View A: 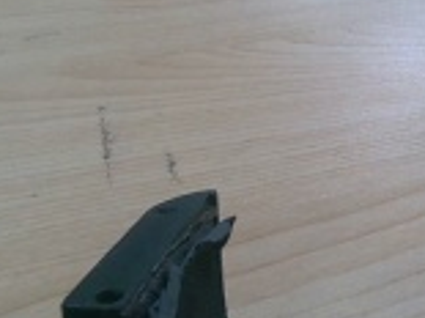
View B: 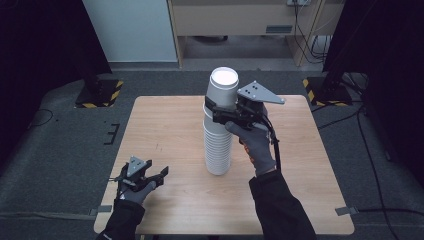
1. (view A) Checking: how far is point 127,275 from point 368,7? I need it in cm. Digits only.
24.7
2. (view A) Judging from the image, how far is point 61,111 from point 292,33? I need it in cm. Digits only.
10.4
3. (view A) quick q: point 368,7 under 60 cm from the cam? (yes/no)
yes
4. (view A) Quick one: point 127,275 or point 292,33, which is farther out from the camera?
point 292,33
